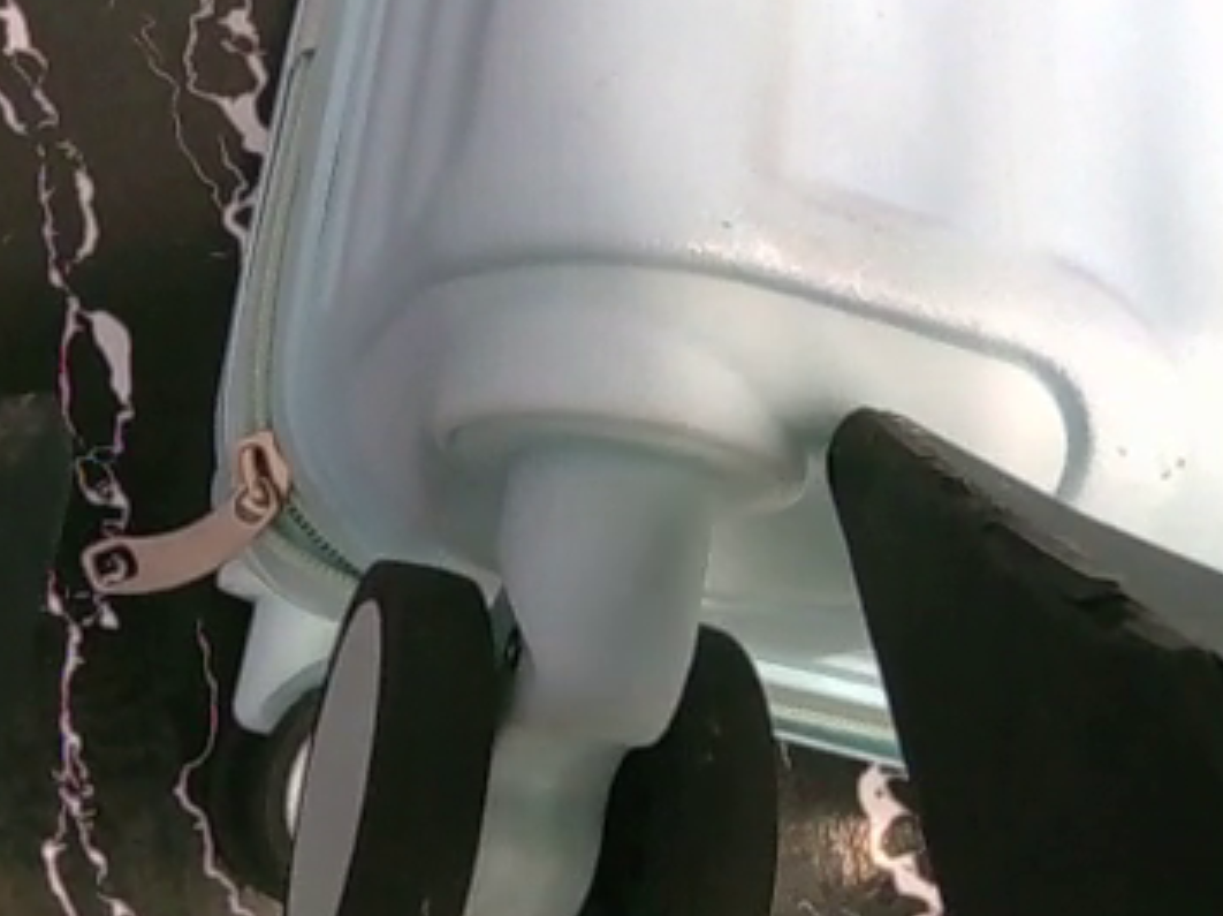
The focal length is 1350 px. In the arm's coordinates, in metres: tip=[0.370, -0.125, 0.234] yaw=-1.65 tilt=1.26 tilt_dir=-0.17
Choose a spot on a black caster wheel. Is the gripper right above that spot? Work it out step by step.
Black caster wheel: pixel (385, 852)
Where the gripper would land: (449, 454)
Offset right in the image ≈ -0.004 m
Offset up in the image ≈ -0.041 m
Image right, in the arm's axes = (cos(yaw), sin(yaw)) = (cos(-1.65), sin(-1.65)) = (-0.079, -0.997)
Image up, in the arm's axes = (-sin(yaw), cos(yaw)) = (0.997, -0.079)
Move = offset right * image right + offset up * image up = -0.004 * (-0.079, -0.997) + (-0.041) * (0.997, -0.079) = (-0.041, 0.007) m
New position = tip + move = (0.370, -0.125) + (-0.041, 0.007) = (0.329, -0.118) m
Length of the move = sqrt((-0.041)^2 + 0.007^2) = 0.042 m
Lined up (within 0.02 m)? 0.042 >= 0.02, so no
